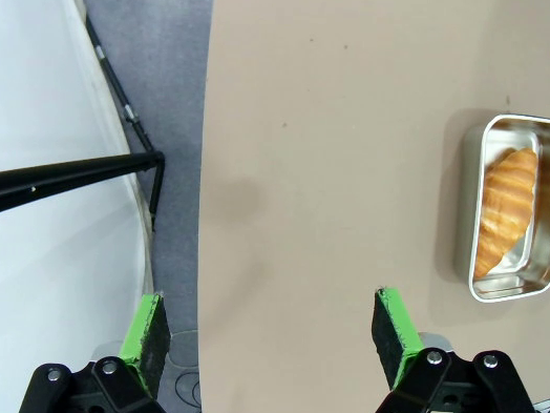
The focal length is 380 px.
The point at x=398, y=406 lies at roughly 8 cm from the camera.
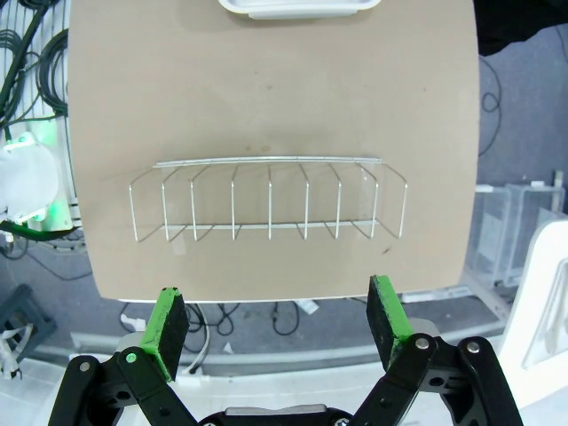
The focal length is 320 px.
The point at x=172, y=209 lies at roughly 42 cm from the camera.
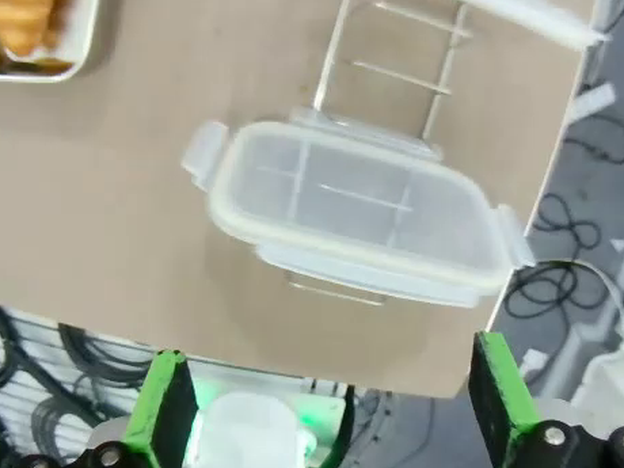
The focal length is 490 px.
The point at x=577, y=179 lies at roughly 131 cm from the camera.
